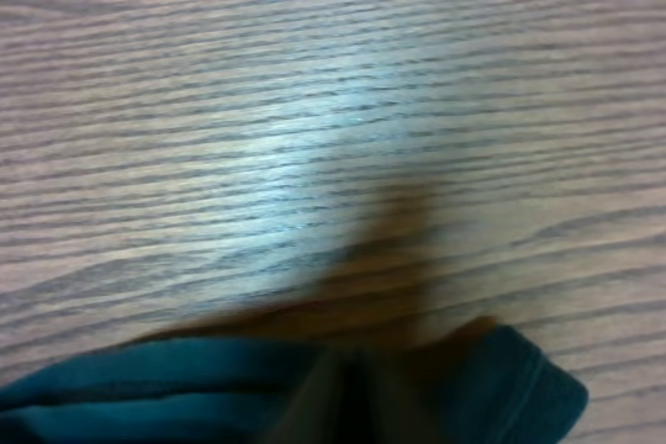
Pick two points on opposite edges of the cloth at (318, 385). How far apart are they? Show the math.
True size ≈ 19.5 cm
Edges: (9, 385), (581, 385)
Size in the image = 581 - 9 = 572 px
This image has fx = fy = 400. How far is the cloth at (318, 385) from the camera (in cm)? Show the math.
Depth = focal length * true size / size in the image = 400 * 19.5 / 572 = 13.6 cm
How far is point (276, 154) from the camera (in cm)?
12.9
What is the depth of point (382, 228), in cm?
13.0
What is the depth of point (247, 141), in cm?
12.8
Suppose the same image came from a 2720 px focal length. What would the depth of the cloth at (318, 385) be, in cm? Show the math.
Depth = focal length * true size / size in the image = 2720 * 19.5 / 572 = 92.7 cm
